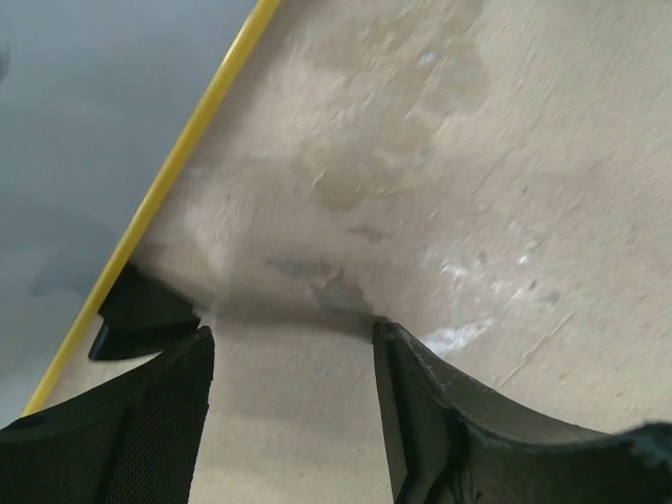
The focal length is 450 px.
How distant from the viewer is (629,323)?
147 millimetres

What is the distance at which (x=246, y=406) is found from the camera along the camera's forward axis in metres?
0.17

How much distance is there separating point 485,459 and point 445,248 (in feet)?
0.28

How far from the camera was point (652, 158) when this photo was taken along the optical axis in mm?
126

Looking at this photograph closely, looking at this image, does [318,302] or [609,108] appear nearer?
[609,108]

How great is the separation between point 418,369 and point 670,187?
0.298ft

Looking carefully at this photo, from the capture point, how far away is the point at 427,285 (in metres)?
0.14

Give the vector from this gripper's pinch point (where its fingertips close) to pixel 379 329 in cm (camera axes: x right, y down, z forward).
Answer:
(2.5, -0.1, -0.3)

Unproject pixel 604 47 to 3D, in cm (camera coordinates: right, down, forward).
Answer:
(6.8, -5.2, 11.5)

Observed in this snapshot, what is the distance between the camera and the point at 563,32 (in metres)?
0.11

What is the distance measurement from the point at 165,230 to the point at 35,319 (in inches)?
2.45

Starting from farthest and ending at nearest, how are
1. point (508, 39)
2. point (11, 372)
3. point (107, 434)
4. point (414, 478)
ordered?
point (11, 372) > point (508, 39) > point (414, 478) > point (107, 434)

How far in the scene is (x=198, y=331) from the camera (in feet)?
0.44

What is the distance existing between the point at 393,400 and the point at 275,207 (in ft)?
0.21

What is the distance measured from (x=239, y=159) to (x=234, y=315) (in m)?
0.05

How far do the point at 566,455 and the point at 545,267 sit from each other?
10.6 cm

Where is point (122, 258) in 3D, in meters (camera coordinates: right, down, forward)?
(-0.068, 0.002, 0.141)

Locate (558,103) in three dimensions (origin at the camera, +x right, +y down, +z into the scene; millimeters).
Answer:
(59, -39, 121)

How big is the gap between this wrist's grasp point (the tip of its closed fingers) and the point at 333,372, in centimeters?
2.2

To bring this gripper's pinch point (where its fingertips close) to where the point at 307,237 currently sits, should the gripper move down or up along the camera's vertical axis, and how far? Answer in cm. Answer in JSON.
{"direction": "up", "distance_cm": 3.0}

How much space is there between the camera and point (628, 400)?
158 mm

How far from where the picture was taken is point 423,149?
5.00 inches

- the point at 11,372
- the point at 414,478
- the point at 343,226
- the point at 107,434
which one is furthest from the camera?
the point at 11,372

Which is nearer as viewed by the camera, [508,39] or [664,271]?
[508,39]

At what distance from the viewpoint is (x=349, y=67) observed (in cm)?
11.9

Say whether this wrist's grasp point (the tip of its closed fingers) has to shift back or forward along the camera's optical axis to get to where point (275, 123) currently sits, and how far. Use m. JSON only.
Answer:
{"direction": "back", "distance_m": 0.022}

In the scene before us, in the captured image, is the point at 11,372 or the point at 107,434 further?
the point at 11,372
